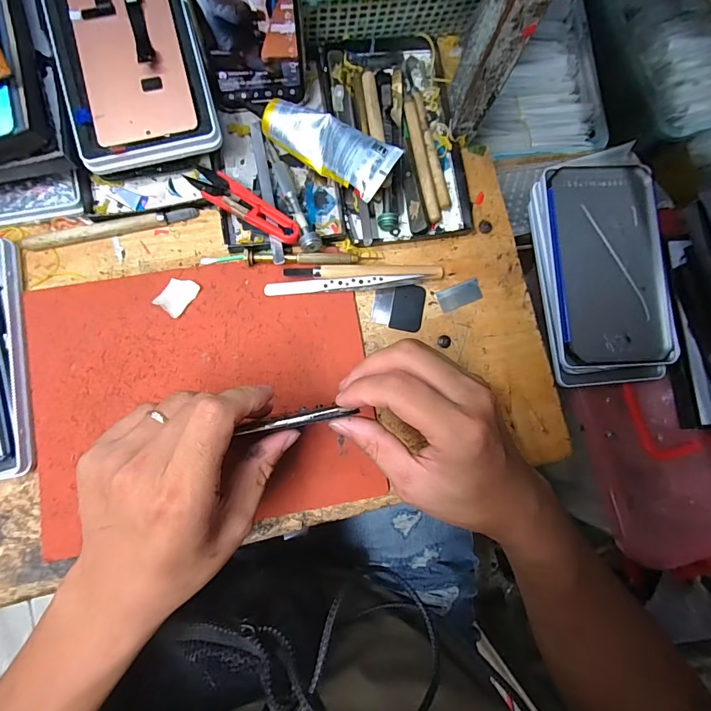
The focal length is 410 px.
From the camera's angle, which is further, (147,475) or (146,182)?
(146,182)

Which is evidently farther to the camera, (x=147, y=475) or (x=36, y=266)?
(x=36, y=266)

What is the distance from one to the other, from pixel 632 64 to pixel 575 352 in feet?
1.303

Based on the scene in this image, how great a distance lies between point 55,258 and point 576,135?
1.796 feet

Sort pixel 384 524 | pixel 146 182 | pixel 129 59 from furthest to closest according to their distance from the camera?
pixel 384 524, pixel 146 182, pixel 129 59

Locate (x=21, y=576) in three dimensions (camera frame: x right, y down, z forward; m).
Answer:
(-0.240, 0.159, 0.295)

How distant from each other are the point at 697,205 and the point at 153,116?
0.425 meters

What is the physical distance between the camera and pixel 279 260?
0.325 meters

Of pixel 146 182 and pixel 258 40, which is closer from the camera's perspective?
pixel 258 40

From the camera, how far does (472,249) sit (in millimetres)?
354

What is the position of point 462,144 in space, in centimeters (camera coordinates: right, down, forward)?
(9.6, -19.0, 36.9)

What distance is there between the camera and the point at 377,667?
312mm

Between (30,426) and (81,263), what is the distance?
130 millimetres

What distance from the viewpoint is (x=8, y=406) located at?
0.984ft

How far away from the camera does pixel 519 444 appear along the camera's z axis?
1.105 feet

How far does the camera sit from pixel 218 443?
0.660 ft

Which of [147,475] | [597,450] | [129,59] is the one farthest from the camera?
[597,450]

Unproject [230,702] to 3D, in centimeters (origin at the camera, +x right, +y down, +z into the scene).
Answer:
(-9.2, 25.5, 30.1)

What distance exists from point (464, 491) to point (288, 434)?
0.355ft

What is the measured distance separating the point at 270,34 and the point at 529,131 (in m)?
0.314

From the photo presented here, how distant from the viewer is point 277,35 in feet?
0.988

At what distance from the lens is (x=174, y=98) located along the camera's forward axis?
0.299 meters

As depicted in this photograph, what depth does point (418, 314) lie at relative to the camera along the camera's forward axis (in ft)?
1.128
